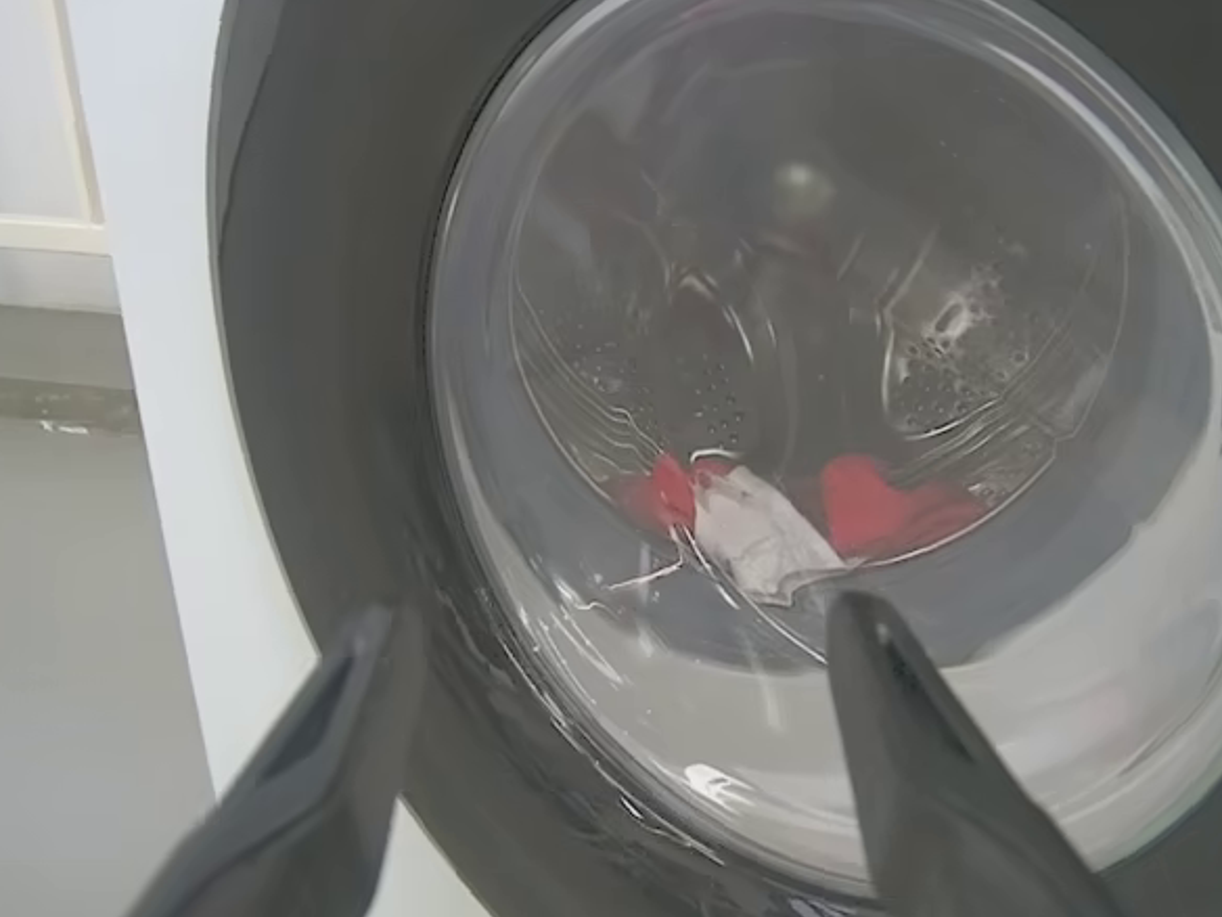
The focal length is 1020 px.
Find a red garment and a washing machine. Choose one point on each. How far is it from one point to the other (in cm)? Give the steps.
Red garment: pixel (884, 522), depth ~ 50.1 cm
Washing machine: pixel (1126, 187), depth ~ 37.1 cm
Difference in the image plane ~ 14.6 cm
Depth difference = 50.1 - 37.1 = 13.0 cm
Distance = sqrt(difference in the image plane**2 + depth difference**2) = sqrt(14.6**2 + 13.0**2) = 19.5 cm
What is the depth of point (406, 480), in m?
0.42
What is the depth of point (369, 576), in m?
0.43
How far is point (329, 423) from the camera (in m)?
0.41
